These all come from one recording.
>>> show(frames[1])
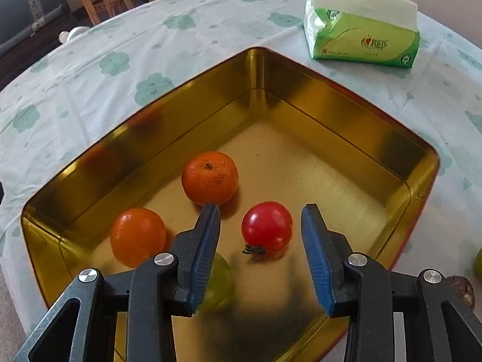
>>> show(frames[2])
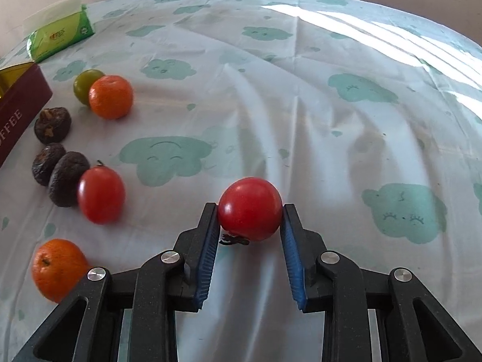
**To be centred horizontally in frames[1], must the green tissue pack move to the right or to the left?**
left

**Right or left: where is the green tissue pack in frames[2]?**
left

